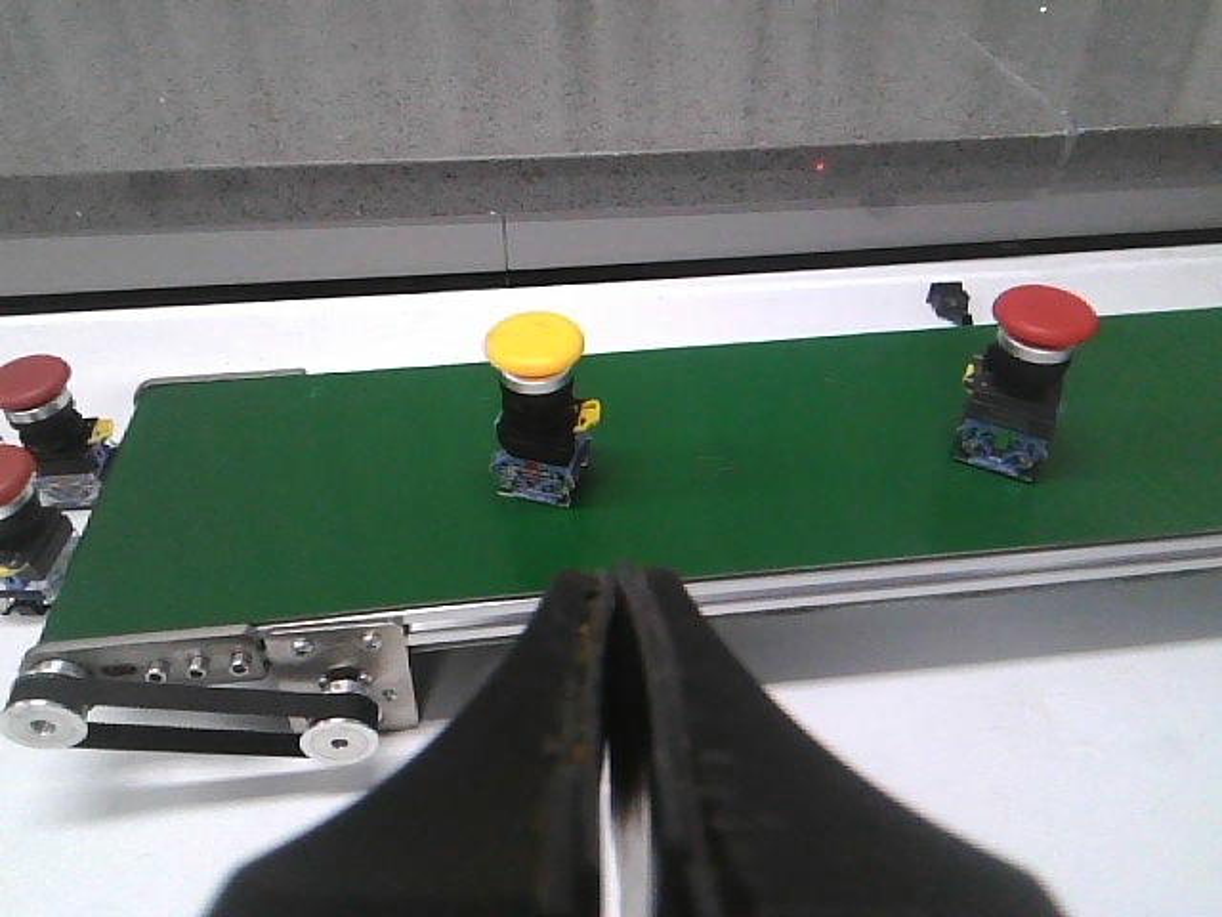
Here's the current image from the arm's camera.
Operator: If the yellow button at 531,344's image x-coordinate (increasing rightward) were mistakenly reported using the red button at 1041,316's, would the value be too large or too small?
Robot: too large
Operator: Suppose a calibration error shifted a marker from the red button at 1041,316 to the yellow button at 531,344. In which direction is the shift, left or right?
Robot: left
